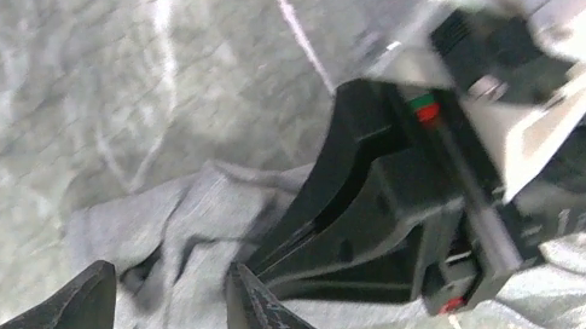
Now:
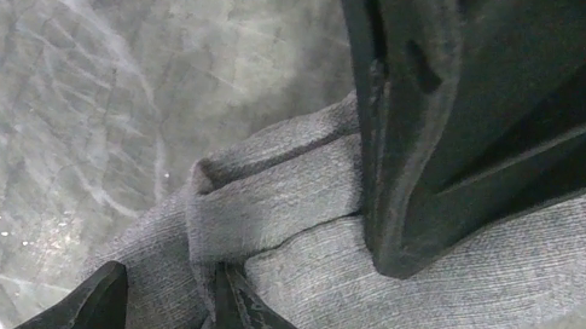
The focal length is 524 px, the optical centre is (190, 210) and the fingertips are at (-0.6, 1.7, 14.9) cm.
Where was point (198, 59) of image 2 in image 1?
[210, 105]
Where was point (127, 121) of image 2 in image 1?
[149, 113]
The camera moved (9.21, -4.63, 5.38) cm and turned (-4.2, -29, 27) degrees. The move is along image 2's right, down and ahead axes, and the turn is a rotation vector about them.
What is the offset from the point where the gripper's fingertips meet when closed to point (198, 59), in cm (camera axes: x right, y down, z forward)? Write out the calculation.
Match in image 1: (210, 105)
Lens distortion: small
With the camera's turn undone = (210, 105) rotated by (4.2, 29, -27) degrees = (425, -18)
Disparity in x = 425 − 198 = 227 px
Pixels from centre = 425 − 190 = 235 px
Depth = (focal length × move right − pixels from centre × move ahead) / disparity = (524 × 9.21 − 235 × 5.38) / 227 = (4826.04 − 1264.3) / 227 = 3561.74 / 227 = 15.7 cm
Right of the camera = (x − centre x) × depth / focal length = (198 − 190) × 15.7 / 524 = 0.2 cm
Down from the camera = (y − centre y) × depth / focal length = (59 − 210) × 15.7 / 524 = -4.5 cm
From the fingertips = (right, down, depth) − fingertips = (0.2, -4.5, 15.7) − (-0.6, 1.7, 14.9) = (0.8, -6.2, 0.8) cm
Between the fingers? no
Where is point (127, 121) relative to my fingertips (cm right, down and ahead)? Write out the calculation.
Match in image 1: (149, 113)
Lens distortion: small
With the camera's turn undone = (149, 113) rotated by (4.2, 29, -27) degrees = (364, 31)
Disparity in x = 364 − 127 = 237 px
Pixels from centre = 364 − 190 = 174 px
Depth = (focal length × move right − pixels from centre × move ahead) / disparity = (524 × 9.21 − 174 × 5.38) / 237 = (4826.04 − 936.12) / 237 = 3889.92 / 237 = 16.4 cm
Right of the camera = (x − centre x) × depth / focal length = (127 − 190) × 16.4 / 524 = -2.0 cm
Down from the camera = (y − centre y) × depth / focal length = (121 − 210) × 16.4 / 524 = -2.8 cm
From the fingertips = (right, down, depth) − fingertips = (-2.0, -2.8, 16.4) − (-0.6, 1.7, 14.9) = (-1.4, -4.5, 1.5) cm
Between the fingers? no
